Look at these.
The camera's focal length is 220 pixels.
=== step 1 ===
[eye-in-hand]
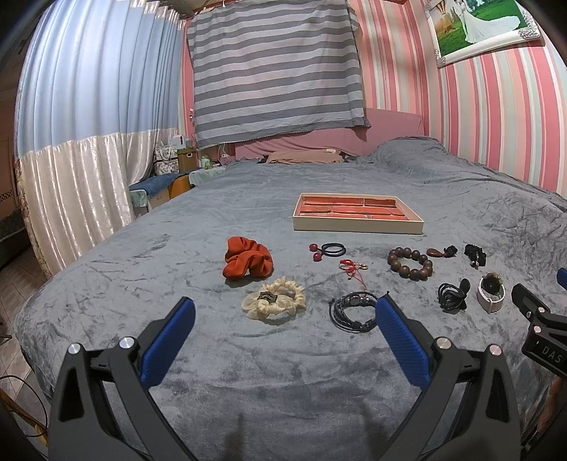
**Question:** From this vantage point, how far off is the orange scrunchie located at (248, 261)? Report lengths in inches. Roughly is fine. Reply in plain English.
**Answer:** The distance between the lens and the orange scrunchie located at (248, 261) is 13 inches.

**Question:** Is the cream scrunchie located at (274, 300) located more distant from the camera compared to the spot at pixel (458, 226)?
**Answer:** no

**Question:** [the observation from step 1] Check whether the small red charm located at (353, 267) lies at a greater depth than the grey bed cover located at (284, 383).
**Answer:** yes

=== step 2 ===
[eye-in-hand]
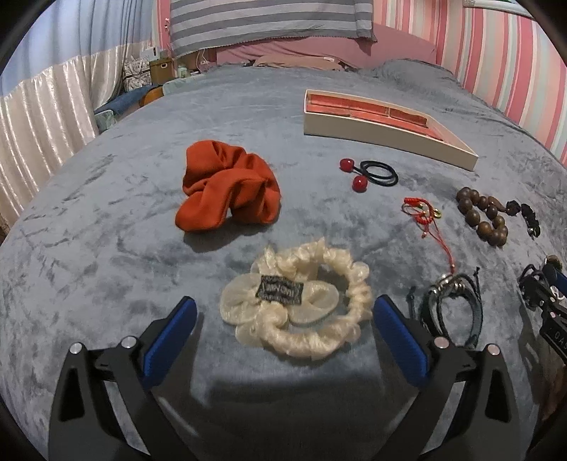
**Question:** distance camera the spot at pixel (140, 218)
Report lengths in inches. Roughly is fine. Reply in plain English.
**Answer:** In this image, the depth of the spot at pixel (140, 218) is roughly 7 inches.

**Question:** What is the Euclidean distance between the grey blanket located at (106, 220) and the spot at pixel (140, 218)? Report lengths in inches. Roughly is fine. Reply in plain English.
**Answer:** The spot at pixel (140, 218) lies at a distance from the grey blanket located at (106, 220) of about 2 inches.

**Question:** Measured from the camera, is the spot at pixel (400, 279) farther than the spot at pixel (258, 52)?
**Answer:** no

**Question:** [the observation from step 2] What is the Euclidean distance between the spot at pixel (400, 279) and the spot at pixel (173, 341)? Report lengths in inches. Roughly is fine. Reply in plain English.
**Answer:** The segment joining the spot at pixel (400, 279) and the spot at pixel (173, 341) has a length of 6 inches.

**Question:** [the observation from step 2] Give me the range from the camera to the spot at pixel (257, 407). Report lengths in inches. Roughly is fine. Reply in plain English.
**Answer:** The spot at pixel (257, 407) is at a depth of 3 inches.

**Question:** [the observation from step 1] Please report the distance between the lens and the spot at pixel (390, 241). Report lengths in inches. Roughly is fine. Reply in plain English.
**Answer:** Measured from the camera, the spot at pixel (390, 241) is 18 inches away.

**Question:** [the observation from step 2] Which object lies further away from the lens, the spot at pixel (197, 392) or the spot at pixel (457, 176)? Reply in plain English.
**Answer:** For the spot at pixel (197, 392) versus the spot at pixel (457, 176), the deeper object is the spot at pixel (457, 176).

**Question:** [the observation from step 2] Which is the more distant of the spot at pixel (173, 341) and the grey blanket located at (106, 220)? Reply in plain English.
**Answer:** Between the spot at pixel (173, 341) and the grey blanket located at (106, 220), the more distant from the lens is the grey blanket located at (106, 220).

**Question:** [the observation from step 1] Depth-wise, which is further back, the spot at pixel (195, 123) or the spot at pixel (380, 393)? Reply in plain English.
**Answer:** Between the spot at pixel (195, 123) and the spot at pixel (380, 393), the more distant from the lens is the spot at pixel (195, 123).

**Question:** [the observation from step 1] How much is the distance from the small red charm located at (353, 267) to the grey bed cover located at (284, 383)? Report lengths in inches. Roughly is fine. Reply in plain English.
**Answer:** In the real scene, the small red charm located at (353, 267) and the grey bed cover located at (284, 383) are separated by 9 inches, point to point.

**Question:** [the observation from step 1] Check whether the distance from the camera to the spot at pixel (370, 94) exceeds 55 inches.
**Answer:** yes

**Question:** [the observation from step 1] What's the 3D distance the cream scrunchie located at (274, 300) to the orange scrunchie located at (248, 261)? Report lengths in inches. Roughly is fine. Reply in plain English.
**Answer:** distance from the cream scrunchie located at (274, 300) to the orange scrunchie located at (248, 261) is roughly 3 inches

